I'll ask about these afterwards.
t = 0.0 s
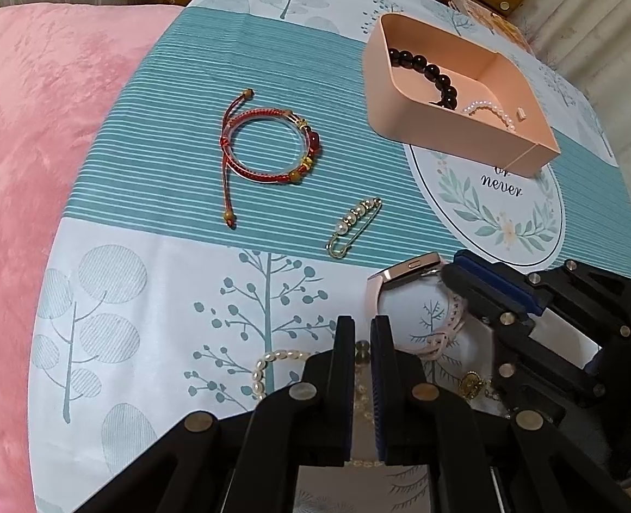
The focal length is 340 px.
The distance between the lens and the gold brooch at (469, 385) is 18.9 cm.
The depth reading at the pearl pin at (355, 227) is 20.9 cm.
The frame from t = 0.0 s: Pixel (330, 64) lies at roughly 25.4 cm from the camera.
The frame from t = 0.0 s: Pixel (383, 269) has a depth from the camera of 19.9 cm.
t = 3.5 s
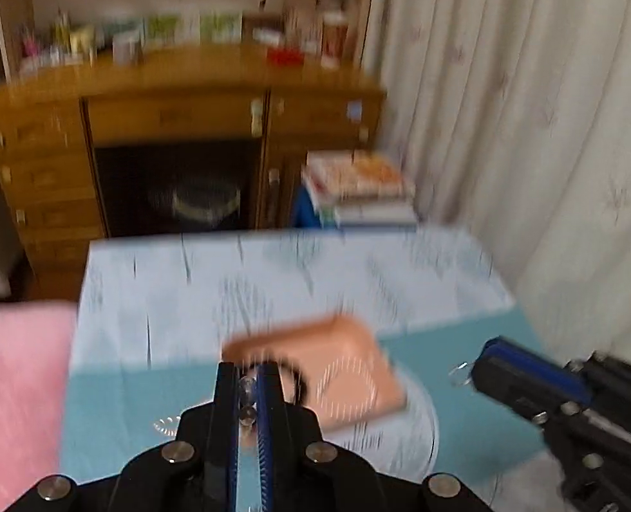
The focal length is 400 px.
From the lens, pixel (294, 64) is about 113.5 cm away.
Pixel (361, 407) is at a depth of 43.1 cm.
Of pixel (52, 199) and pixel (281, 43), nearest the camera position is pixel (52, 199).
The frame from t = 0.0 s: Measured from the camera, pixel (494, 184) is 25.9 cm away.
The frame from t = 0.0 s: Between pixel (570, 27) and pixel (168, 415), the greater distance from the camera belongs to pixel (570, 27).
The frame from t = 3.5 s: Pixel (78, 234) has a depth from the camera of 112.6 cm.
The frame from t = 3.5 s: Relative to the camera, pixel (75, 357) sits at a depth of 40.4 cm.
